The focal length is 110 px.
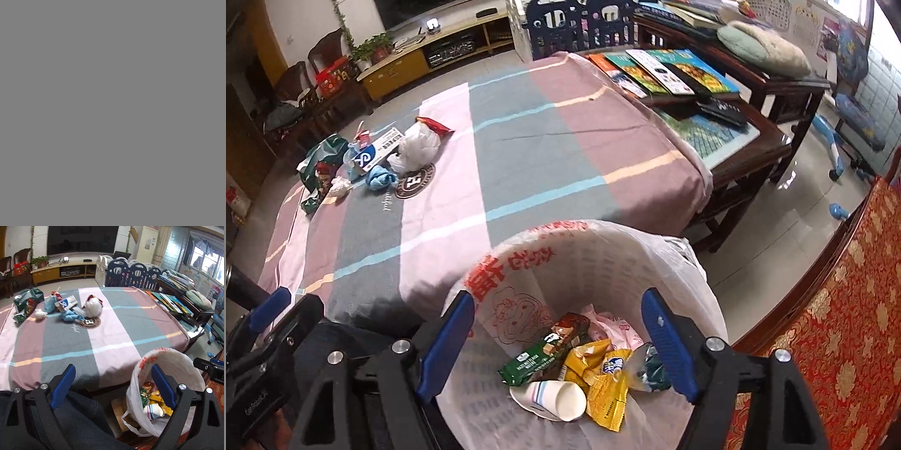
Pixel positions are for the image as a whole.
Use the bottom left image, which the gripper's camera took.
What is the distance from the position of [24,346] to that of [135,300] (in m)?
0.572

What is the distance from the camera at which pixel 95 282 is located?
2.007 m

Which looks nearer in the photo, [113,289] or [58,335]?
[58,335]

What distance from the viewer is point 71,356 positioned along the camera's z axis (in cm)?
27.5

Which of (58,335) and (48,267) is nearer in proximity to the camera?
(58,335)

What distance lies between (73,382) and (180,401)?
0.783ft

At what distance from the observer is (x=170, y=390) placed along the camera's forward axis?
6.9 centimetres

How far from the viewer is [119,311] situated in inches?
17.83

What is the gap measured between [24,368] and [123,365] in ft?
0.942

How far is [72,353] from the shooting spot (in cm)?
28.3

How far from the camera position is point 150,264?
2177 millimetres

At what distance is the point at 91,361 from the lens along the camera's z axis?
27.5 centimetres

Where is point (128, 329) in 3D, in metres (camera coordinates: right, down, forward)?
(0.061, -0.032, 0.384)

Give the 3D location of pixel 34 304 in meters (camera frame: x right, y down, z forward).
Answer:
(-0.346, -0.148, 0.361)

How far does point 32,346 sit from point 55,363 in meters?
0.114

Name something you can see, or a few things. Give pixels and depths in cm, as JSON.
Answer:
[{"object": "bin", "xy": [169, 352], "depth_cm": 31.7}, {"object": "blue-white box", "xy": [66, 303], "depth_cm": 36.5}, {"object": "white bag", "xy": [92, 308], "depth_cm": 37.0}, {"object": "striped cloth", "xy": [108, 333], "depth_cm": 35.7}, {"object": "blue-and-white play fence", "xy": [131, 270], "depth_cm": 148.6}, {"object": "green bag", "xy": [26, 300], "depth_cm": 34.7}]

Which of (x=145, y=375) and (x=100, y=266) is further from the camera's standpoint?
(x=100, y=266)

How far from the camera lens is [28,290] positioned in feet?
1.196
